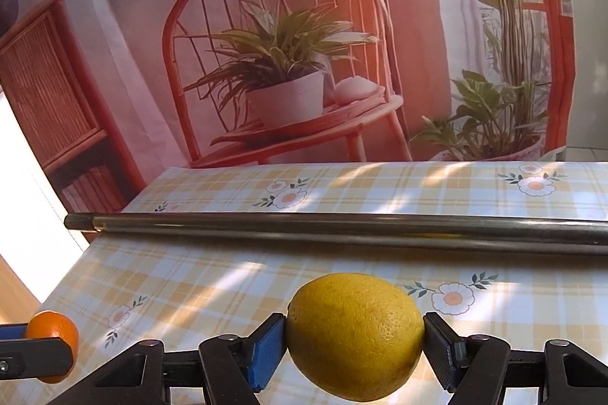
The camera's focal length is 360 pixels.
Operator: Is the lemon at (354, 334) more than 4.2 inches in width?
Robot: No.
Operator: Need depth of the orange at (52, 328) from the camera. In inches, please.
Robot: 5.1 inches.
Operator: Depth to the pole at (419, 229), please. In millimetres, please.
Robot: 285 millimetres.
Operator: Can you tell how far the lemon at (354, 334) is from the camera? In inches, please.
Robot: 4.5 inches.
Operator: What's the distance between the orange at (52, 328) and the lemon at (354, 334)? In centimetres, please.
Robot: 15.4 centimetres.
